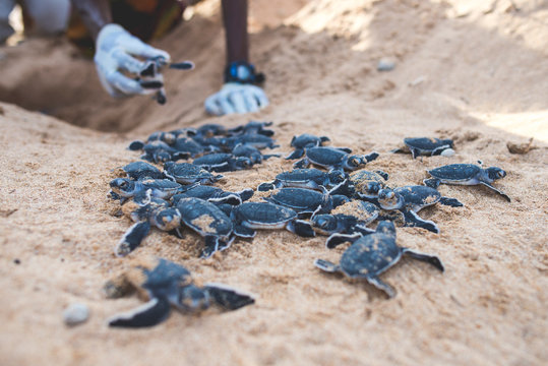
Estimate the white glove at (123,60)'s real width, not how big it looks in the image. It measures about 4.3 in.
Depth reading at the baby sea turtle at (168,293)? The depth is 9.6 in.
How long is the baby sea turtle at (168,293) at its longest point? 3.4 in or so.
Tell me the distance between the baby sea turtle at (168,293) and the white glove at (123,60). My estimate is 17.1 in.
